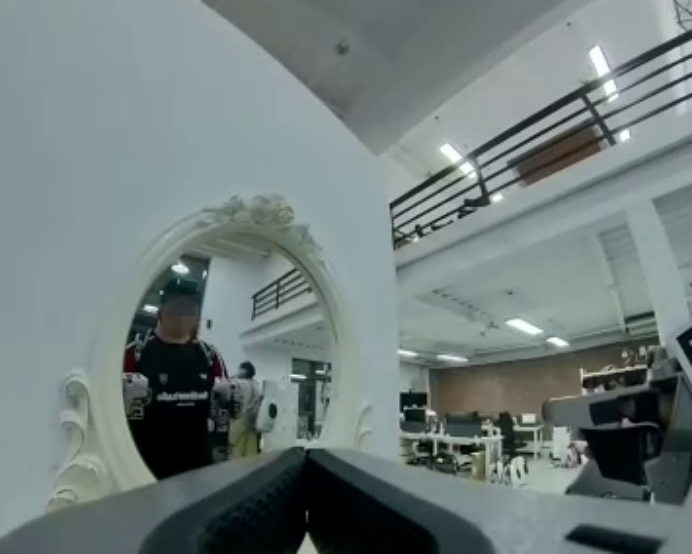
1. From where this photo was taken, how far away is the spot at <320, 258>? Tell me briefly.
0.69 m from the camera.
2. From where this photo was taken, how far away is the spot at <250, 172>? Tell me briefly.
0.66 m from the camera.
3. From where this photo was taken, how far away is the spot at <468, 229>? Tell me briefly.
2.84 m from the camera.
